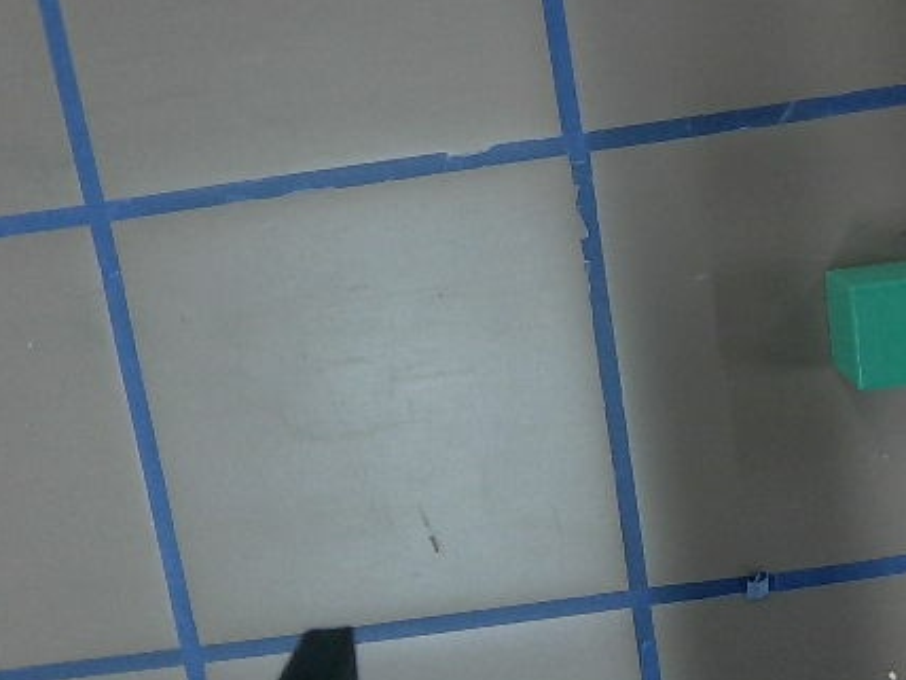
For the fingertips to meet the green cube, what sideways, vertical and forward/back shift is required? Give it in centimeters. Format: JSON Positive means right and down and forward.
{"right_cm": 12.9, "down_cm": -1.8, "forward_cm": 28.3}
